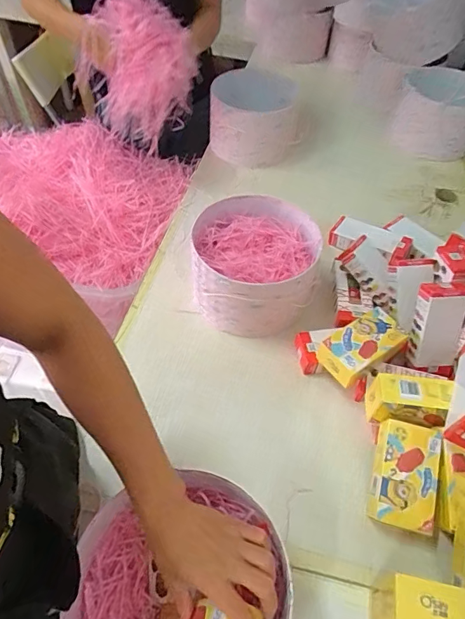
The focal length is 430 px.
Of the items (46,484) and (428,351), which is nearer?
(46,484)

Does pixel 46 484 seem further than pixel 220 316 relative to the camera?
No

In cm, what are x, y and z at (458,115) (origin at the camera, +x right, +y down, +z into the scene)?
(56.2, -48.5, 107.1)

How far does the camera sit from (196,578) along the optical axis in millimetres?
402

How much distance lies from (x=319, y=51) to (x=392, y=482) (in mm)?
1699

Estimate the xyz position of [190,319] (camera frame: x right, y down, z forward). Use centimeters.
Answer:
(-7.9, 2.0, 80.3)

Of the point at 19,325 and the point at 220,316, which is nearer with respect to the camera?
the point at 19,325

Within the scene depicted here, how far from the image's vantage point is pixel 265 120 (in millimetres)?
1066

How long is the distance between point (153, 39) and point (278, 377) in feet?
2.298

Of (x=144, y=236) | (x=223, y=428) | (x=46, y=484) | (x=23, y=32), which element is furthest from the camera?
(x=23, y=32)

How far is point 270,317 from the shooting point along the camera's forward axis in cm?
74.1

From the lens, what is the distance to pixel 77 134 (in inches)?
45.48

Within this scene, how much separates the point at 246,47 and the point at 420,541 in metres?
1.878

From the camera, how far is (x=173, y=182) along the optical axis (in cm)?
110.3

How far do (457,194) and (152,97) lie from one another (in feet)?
2.574

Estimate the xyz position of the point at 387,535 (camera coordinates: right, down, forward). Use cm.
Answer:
(21.0, 30.6, 58.1)

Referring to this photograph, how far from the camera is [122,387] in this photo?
409 millimetres

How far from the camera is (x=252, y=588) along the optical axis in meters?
0.399

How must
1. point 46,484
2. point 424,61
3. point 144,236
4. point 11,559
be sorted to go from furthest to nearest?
point 424,61, point 144,236, point 46,484, point 11,559

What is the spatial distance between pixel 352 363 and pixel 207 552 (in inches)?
13.99

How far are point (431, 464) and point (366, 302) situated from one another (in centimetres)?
32.0

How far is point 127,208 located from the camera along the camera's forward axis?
3.506 ft

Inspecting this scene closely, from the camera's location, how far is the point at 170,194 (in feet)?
3.567
